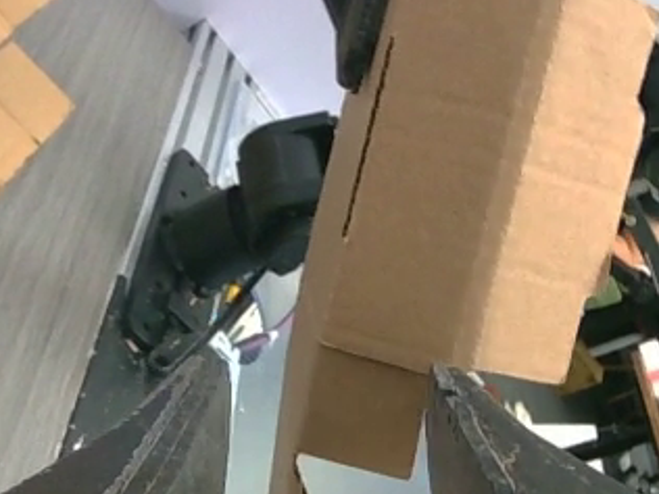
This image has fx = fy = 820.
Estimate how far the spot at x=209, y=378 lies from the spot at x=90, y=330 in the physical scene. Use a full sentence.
The segment joining the spot at x=90, y=330 and the spot at x=209, y=378 has a length of 15.3 in.

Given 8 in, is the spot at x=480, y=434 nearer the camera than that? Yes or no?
Yes

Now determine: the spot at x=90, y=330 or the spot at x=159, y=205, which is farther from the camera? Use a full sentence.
Looking at the spot at x=90, y=330 and the spot at x=159, y=205, the one further back is the spot at x=159, y=205.

